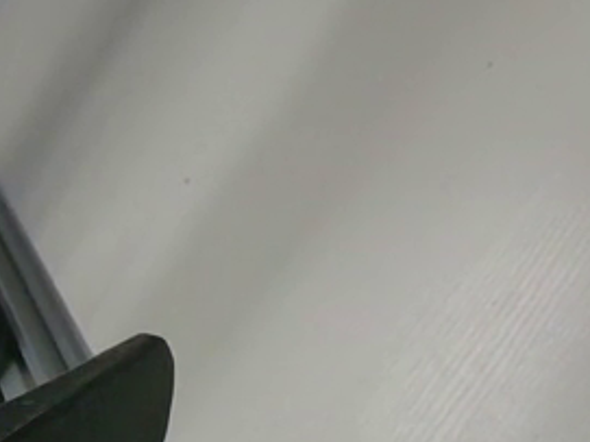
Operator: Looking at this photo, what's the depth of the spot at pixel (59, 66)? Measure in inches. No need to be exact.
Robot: 29
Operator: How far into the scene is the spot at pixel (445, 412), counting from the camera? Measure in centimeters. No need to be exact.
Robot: 39
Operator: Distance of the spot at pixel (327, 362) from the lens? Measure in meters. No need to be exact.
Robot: 0.45
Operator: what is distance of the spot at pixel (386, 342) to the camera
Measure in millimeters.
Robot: 425
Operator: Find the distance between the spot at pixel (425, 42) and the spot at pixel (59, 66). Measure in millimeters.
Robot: 369
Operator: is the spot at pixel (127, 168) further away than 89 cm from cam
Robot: no
